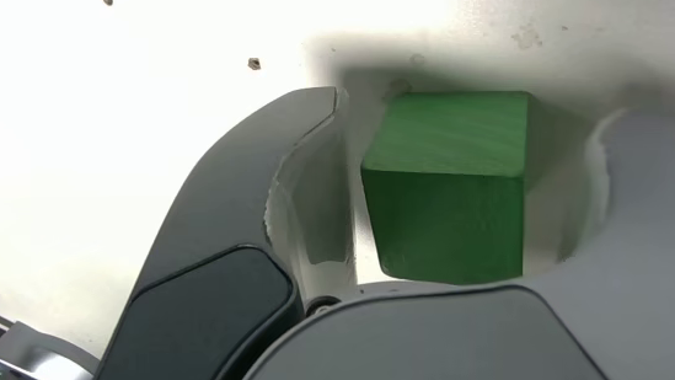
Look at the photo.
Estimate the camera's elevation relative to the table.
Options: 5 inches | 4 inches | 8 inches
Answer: 5 inches
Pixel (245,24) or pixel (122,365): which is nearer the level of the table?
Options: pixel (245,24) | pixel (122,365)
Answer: pixel (245,24)
